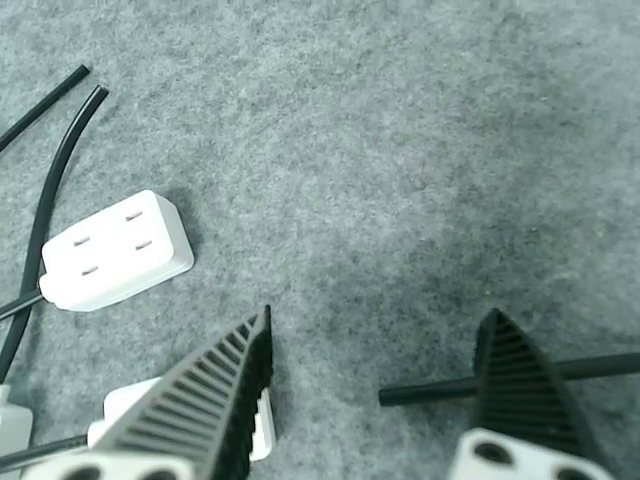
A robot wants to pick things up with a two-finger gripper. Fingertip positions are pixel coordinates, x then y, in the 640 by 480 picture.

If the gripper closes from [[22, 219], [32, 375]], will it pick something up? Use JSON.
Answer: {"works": false, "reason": "misses"}

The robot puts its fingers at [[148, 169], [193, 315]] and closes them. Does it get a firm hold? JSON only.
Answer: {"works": true}

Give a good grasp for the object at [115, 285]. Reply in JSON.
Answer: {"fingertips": [[104, 207], [140, 323]]}

